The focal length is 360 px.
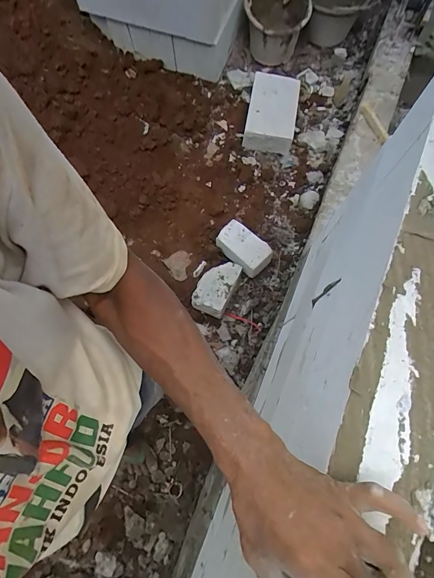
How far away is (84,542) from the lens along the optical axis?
4.066 ft

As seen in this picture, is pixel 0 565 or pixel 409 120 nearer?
pixel 0 565

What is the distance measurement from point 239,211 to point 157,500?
115.3cm

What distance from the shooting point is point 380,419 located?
35.5 centimetres

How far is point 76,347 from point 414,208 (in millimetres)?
398

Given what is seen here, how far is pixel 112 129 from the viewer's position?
157.4cm

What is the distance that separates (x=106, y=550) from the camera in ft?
4.105

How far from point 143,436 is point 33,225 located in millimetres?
1231

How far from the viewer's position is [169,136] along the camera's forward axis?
5.423 ft

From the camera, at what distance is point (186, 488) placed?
1.292 m

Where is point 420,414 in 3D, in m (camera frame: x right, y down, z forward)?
(0.199, 0.122, 0.354)

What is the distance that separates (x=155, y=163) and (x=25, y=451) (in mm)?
1459

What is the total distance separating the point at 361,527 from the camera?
0.957ft

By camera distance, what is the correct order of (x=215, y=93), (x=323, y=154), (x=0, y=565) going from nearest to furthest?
(x=0, y=565) → (x=323, y=154) → (x=215, y=93)

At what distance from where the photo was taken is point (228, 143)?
1.654 meters

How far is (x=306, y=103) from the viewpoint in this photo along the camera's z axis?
179.1 cm

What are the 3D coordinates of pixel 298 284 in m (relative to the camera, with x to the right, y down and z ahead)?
(0.275, -0.016, 1.227)

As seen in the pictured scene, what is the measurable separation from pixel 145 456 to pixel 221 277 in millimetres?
695

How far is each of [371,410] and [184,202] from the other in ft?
4.340

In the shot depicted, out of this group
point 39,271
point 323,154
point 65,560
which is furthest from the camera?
point 323,154

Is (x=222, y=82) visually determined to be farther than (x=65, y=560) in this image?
Yes

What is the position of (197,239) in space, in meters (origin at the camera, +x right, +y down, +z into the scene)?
(-0.080, -0.202, 1.475)

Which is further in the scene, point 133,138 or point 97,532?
point 133,138
